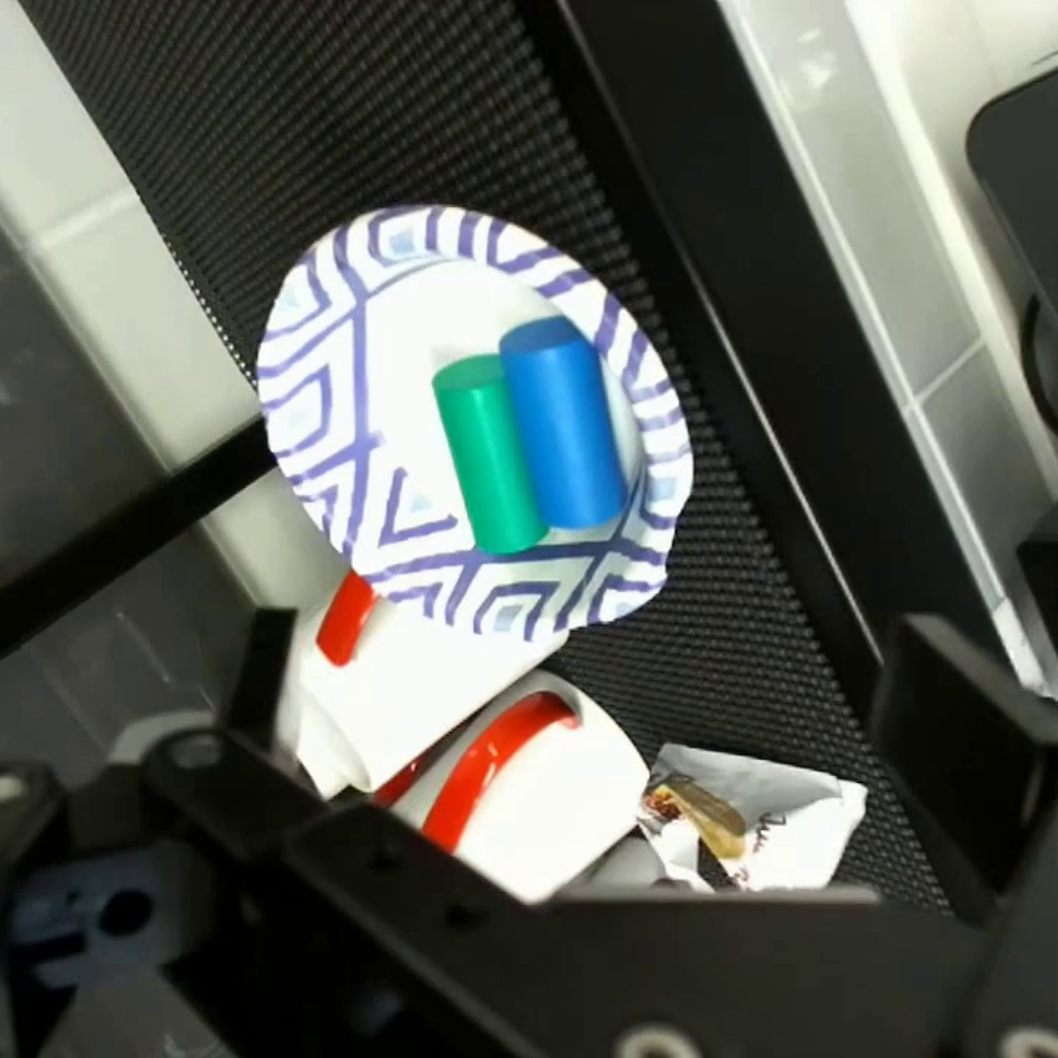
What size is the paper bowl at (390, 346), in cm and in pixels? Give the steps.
True span ≈ 14.5 cm
Opposite edges: (332, 231), (621, 616)
Span in pixels = √((621 - 332)² + (616 - 231)²) = 481 px
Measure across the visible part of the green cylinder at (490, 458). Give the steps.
True span ≈ 6.4 cm
Opposite edges: (462, 358), (517, 552)
Span in pixels = √((517 - 462)² + (552 - 358)²) = 202 px
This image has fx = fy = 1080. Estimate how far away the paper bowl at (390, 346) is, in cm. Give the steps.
Distance = focal length × true span / span in pixels = 1080 × 14.5 / 481 = 32.6 cm
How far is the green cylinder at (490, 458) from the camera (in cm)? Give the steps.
Distance = focal length × true span / span in pixels = 1080 × 6.4 / 202 = 34.2 cm
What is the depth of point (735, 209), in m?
0.29
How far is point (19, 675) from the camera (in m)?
0.52
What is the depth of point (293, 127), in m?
0.39
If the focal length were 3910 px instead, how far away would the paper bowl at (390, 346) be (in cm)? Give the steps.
Distance = focal length × true span / span in pixels = 3910 × 14.5 / 481 = 117.9 cm
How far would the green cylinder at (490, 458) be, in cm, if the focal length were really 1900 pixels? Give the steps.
Distance = focal length × true span / span in pixels = 1900 × 6.4 / 202 = 60.2 cm
